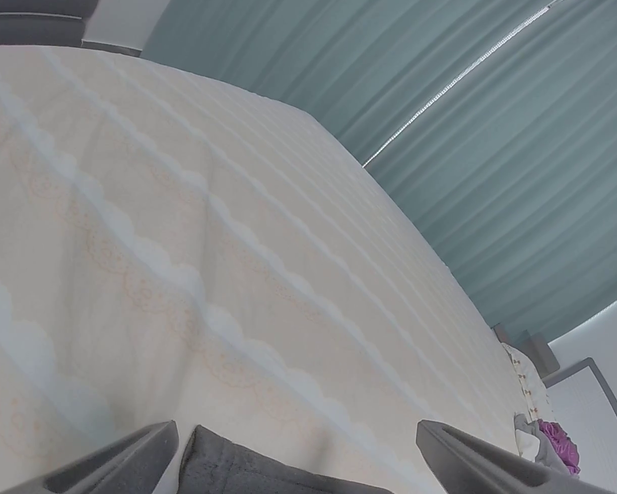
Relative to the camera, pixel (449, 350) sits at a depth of fifteen inches.
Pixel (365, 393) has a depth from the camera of seven inches.
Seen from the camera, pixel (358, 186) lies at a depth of twenty-seven inches.
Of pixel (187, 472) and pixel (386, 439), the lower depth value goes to pixel (187, 472).
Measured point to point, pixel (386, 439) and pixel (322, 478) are three inches apart.
